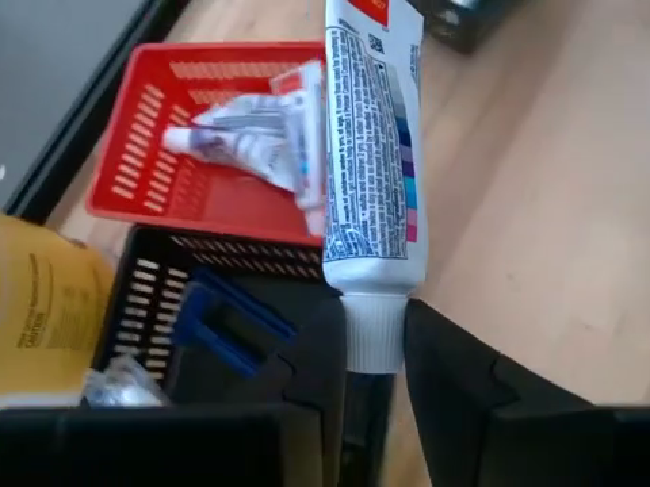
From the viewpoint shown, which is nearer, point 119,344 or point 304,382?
point 304,382

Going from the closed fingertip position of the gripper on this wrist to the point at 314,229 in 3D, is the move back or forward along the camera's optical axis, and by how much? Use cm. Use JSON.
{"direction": "forward", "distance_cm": 14.0}

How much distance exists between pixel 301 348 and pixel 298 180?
183mm

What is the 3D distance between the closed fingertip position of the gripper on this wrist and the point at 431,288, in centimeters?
14.5

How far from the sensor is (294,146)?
25.5 centimetres

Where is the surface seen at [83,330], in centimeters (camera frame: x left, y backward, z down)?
(13.4, -24.5, 4.9)

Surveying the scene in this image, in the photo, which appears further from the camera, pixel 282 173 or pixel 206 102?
pixel 206 102

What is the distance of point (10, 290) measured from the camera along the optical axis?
20.6 cm

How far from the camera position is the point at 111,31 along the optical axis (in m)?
0.368

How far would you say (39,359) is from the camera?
0.733 ft

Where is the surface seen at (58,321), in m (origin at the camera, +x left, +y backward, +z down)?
(0.138, -0.230, 0.041)

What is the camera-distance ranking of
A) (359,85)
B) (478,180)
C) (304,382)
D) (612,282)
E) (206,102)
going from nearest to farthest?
(304,382)
(359,85)
(612,282)
(478,180)
(206,102)

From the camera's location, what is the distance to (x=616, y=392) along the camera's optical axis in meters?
0.210

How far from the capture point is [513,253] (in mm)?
240

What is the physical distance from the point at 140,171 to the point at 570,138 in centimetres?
26.1

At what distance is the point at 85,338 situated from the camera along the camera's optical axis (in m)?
0.248

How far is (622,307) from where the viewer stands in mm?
219

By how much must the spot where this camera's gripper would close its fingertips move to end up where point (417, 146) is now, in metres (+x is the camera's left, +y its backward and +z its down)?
(-0.012, -0.006, -0.046)

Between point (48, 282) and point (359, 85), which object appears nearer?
point (359, 85)

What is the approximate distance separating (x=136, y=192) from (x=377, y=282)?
8.85 inches

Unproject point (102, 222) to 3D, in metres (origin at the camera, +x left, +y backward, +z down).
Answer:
(0.161, -0.319, -0.015)

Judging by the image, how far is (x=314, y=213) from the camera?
0.248m

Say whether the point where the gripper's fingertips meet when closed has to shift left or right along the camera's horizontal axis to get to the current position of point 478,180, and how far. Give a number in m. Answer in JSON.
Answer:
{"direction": "right", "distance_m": 0.077}

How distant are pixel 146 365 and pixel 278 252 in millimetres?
105

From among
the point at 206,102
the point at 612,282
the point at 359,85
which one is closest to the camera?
the point at 359,85

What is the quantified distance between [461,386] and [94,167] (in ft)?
1.124
